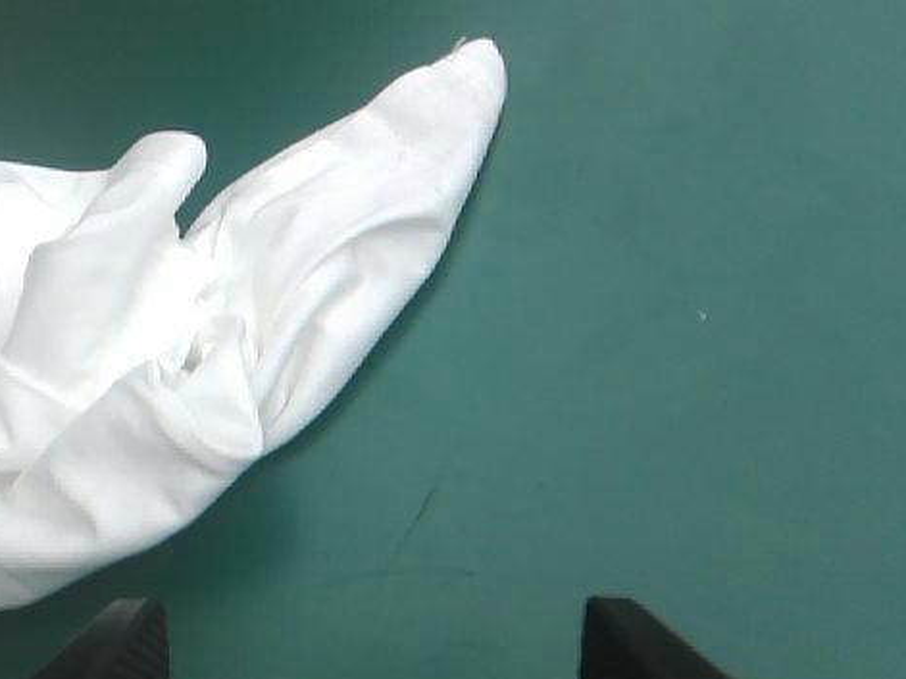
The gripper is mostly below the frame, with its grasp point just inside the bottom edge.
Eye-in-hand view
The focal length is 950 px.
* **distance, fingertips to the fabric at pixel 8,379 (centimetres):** 19.1
